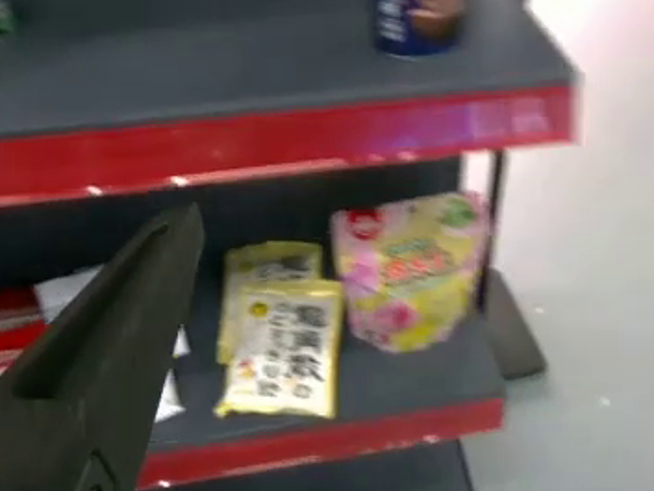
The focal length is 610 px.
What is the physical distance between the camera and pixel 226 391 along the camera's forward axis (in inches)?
28.24

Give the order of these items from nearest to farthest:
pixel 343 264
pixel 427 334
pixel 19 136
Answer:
1. pixel 19 136
2. pixel 343 264
3. pixel 427 334

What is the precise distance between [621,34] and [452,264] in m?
2.052

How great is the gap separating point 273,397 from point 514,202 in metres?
1.202

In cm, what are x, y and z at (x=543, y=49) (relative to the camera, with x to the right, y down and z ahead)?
(15.9, -14.4, 42.8)

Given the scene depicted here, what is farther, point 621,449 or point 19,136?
point 621,449

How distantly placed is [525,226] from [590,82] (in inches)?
30.47

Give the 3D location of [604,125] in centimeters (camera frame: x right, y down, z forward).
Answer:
(91.9, -39.8, 191.7)

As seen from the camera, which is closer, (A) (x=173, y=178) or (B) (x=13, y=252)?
(A) (x=173, y=178)

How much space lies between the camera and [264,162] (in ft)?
1.327

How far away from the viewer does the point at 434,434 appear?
2.336 feet

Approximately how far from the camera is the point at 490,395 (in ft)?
2.304

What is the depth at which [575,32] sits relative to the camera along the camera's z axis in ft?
7.529

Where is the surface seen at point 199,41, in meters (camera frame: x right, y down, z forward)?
(-0.098, -0.158, 0.478)

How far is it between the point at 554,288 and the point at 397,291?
93.8 cm

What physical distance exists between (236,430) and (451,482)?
49.8 centimetres

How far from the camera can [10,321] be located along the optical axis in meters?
0.793

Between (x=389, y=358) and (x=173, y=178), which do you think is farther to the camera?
(x=389, y=358)

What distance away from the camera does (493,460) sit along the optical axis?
3.956 ft

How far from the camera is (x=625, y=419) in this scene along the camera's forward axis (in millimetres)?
1240

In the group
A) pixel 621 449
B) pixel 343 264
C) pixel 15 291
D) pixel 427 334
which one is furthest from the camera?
pixel 621 449

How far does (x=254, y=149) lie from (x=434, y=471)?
820mm

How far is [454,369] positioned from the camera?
2.417 ft
